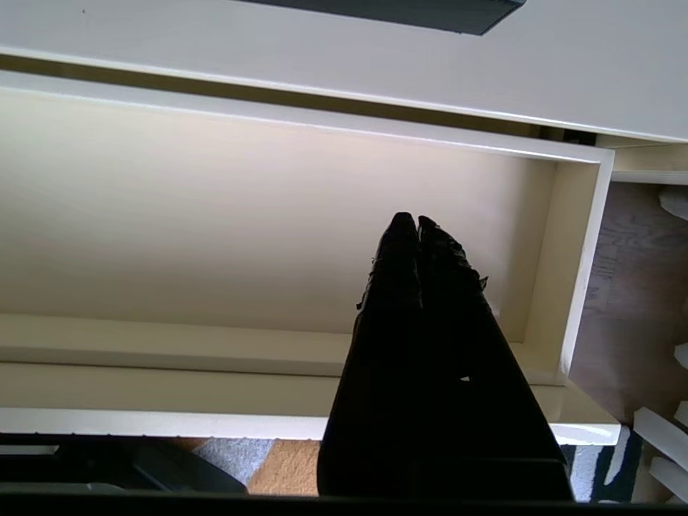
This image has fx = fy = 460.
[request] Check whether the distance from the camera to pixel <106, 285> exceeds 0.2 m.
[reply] yes
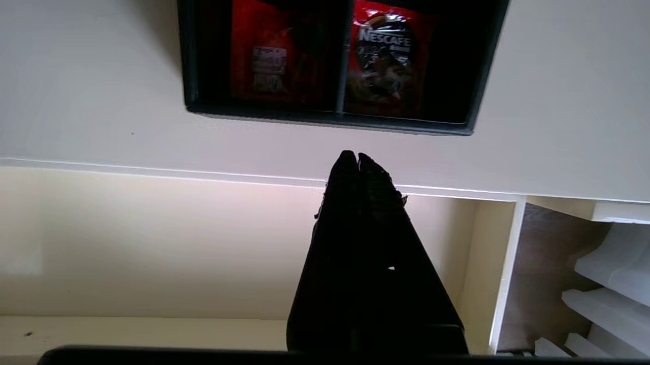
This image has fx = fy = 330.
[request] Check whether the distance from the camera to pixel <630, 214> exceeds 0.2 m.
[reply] yes
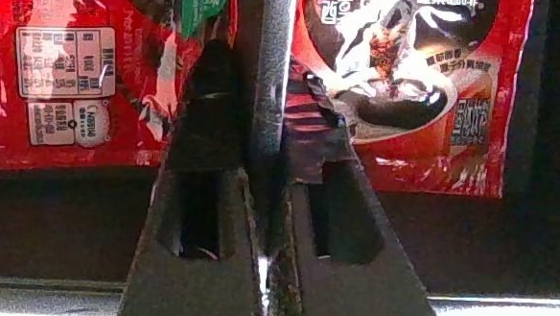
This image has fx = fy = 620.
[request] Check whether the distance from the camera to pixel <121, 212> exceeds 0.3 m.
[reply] no
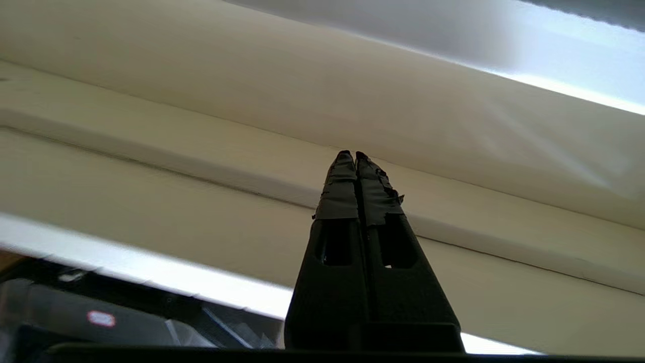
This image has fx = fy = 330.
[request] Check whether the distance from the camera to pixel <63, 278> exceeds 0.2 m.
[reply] yes
